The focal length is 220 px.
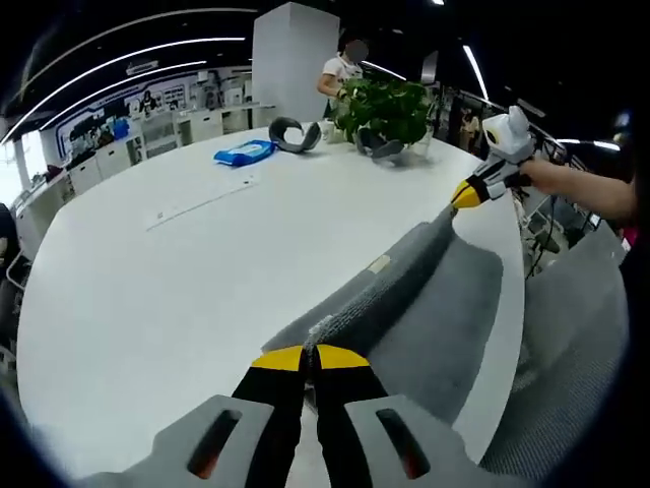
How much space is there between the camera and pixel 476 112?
332.6cm

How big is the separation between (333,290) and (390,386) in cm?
12.6

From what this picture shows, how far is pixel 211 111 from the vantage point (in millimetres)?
2089

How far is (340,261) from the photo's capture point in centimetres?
28.1

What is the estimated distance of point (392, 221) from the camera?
369 mm

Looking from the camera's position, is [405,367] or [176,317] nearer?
[405,367]

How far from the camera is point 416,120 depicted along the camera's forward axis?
0.589 metres

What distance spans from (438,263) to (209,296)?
29.7cm

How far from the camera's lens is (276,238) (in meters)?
0.307

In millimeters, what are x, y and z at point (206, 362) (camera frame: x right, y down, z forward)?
(-105, 109, 163)

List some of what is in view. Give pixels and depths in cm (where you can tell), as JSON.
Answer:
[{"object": "white table", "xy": [183, 295], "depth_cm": 21.6}, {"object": "potted plant", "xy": [386, 113], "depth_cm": 58.0}, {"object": "person", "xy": [340, 71], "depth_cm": 125.8}, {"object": "small pale label", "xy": [380, 264]}, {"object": "blue packet", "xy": [244, 153], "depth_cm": 54.2}]

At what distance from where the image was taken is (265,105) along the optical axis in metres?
2.675

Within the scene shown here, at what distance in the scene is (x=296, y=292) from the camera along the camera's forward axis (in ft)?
0.783

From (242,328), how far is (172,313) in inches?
3.50

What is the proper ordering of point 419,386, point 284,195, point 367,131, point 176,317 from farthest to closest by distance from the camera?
point 367,131, point 284,195, point 176,317, point 419,386

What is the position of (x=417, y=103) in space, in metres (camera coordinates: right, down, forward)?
(0.350, -0.505, 0.570)

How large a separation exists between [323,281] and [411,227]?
0.678ft

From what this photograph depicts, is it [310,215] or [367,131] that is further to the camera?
[367,131]
